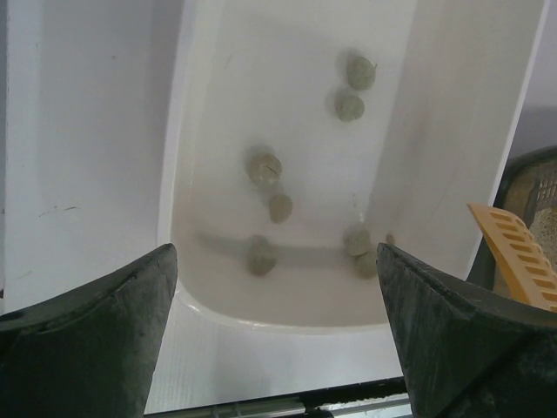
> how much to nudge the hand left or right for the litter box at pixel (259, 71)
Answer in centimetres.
1.7 cm left.
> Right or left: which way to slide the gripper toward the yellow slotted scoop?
Right.
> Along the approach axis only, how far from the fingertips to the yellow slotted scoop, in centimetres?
~1.6 cm.
